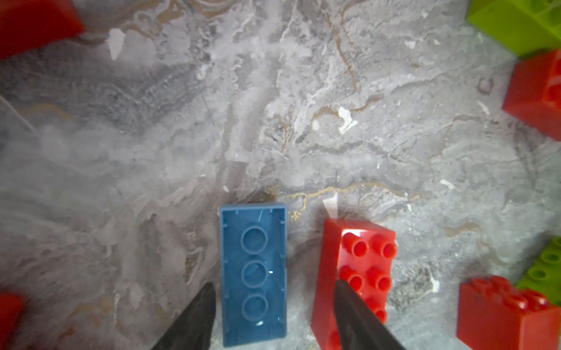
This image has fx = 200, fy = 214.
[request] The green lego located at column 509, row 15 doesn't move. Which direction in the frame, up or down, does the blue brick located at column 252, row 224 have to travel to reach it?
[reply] up
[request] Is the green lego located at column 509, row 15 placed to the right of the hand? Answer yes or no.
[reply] Yes.
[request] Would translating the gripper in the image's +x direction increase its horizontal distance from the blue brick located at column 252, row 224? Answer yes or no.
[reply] Yes.
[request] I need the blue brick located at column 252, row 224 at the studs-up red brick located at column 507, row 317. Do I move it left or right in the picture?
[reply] right
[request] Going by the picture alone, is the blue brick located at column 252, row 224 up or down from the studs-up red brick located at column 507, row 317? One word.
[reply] up
